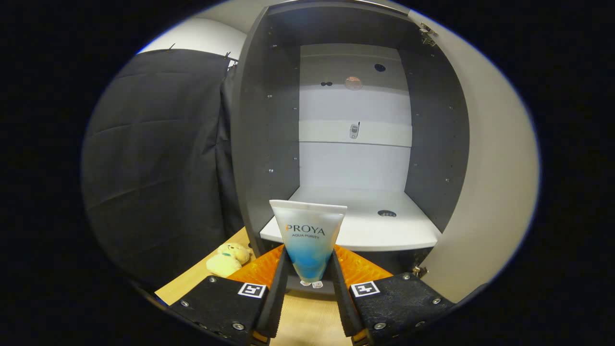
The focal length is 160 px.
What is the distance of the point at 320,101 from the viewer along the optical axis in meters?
0.412

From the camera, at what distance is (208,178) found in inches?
30.04

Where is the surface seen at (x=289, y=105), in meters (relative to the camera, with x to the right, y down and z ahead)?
(-0.055, -0.214, 0.352)

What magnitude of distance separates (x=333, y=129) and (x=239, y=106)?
11.95 inches

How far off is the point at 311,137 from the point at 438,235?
42.8 cm

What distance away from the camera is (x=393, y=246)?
0.662 ft

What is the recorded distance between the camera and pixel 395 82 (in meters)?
0.339

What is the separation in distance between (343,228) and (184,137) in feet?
2.979

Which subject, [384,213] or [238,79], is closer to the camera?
[238,79]

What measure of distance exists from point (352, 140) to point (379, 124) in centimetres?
9.8

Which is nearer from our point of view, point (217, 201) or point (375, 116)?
point (375, 116)

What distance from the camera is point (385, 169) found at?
1.401 ft

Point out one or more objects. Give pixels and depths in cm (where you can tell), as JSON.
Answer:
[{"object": "white bottom shelf", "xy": [355, 226], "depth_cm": 26.8}, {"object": "wooden counter", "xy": [307, 322]}, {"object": "yellow plush toy", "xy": [228, 259], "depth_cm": 34.8}, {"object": "cabinet door", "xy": [490, 182]}, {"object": "cosmetic tube", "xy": [308, 240], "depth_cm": 10.3}]

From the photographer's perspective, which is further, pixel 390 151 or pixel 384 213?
pixel 390 151

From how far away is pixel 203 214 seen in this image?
2.390 feet

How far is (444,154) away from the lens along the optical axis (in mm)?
217

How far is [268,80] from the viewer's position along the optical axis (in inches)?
9.11

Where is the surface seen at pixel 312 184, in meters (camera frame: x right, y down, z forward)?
(0.002, 0.018, 0.490)
